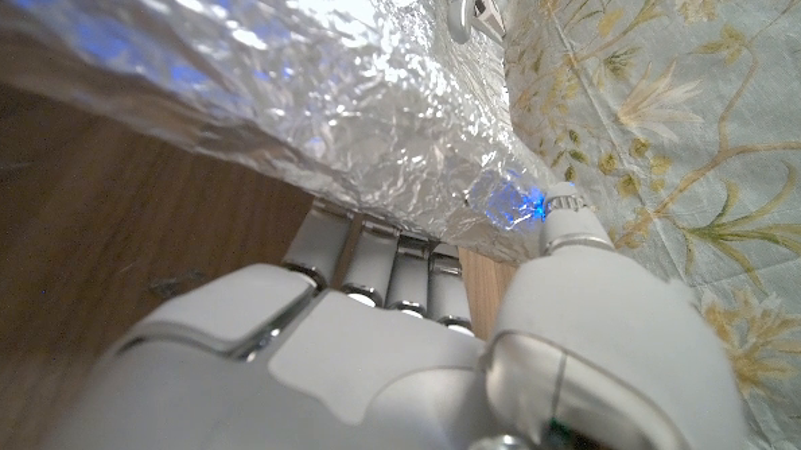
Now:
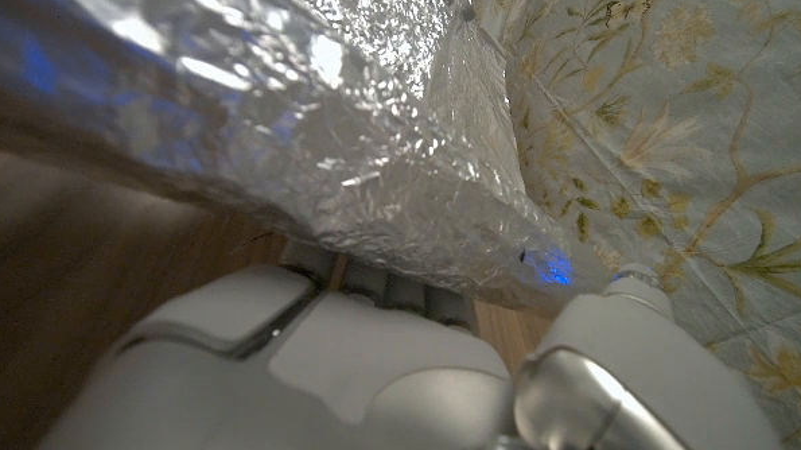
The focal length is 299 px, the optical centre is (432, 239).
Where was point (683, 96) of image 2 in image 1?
[691, 56]
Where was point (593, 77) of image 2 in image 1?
[609, 22]
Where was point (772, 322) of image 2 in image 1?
[710, 282]
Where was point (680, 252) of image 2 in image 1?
[650, 212]
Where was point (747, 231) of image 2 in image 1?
[713, 199]
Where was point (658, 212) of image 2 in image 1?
[640, 172]
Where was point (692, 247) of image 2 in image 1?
[662, 209]
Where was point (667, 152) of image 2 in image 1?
[661, 114]
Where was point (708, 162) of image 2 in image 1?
[697, 129]
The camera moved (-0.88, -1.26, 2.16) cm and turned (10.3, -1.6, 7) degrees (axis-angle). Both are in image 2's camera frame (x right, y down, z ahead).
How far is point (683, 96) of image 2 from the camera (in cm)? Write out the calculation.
Match in image 1: (691, 56)
Lens distortion: small, but non-square pixels can throw off triangulation
Estimated depth: about 41.9 cm
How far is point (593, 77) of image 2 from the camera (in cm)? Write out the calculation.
Match in image 1: (609, 22)
Lens distortion: small, but non-square pixels can throw off triangulation
Estimated depth: about 54.2 cm
